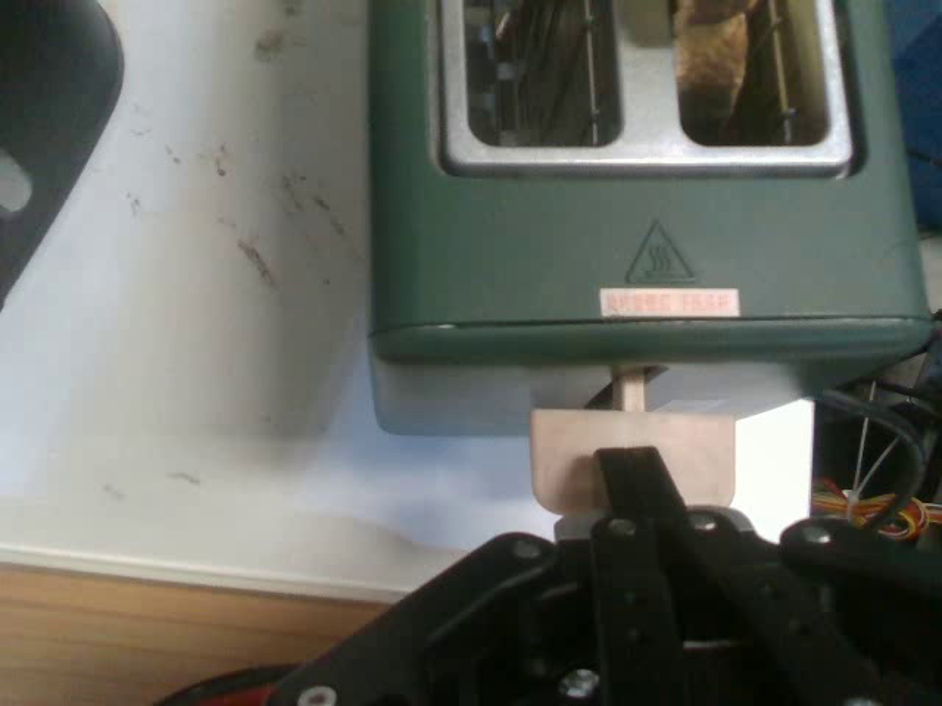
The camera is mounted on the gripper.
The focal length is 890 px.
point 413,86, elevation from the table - 0.158 meters.
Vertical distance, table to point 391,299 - 0.155 meters.
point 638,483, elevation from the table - 0.180 meters.
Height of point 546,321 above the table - 0.158 meters.
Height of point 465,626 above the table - 0.214 meters.
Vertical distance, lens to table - 0.338 meters.
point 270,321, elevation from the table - 0.000 meters.
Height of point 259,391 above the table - 0.000 meters.
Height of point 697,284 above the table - 0.159 meters.
